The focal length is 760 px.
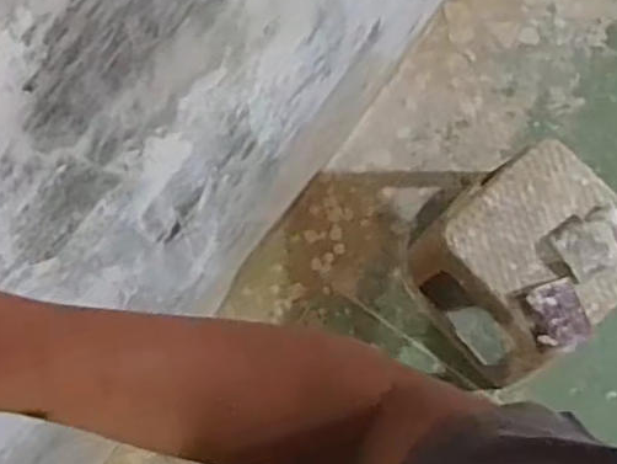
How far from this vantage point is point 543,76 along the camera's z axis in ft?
5.697

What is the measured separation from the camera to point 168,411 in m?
0.361

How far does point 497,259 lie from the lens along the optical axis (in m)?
1.265

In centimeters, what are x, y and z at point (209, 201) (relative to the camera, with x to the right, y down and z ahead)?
(-13.7, -4.4, 104.6)

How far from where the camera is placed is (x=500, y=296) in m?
1.255

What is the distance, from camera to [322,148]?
1.513 m

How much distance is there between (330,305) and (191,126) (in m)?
0.866

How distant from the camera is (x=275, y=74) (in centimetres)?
96.4

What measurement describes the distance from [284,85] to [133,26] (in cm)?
47.5

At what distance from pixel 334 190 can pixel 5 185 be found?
1179mm

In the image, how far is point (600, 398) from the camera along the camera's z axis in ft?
5.088

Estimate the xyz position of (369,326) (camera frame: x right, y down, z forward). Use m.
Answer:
(0.125, 0.193, 1.595)

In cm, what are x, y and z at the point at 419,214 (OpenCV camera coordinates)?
(23.9, -3.9, 164.7)

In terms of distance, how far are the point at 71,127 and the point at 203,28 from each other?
17.0cm

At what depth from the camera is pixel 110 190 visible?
723mm

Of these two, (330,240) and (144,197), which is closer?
(144,197)

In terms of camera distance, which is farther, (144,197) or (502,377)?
(502,377)

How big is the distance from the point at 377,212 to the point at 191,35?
3.302 feet

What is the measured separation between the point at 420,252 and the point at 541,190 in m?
0.407

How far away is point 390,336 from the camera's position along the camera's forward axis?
160.1 cm
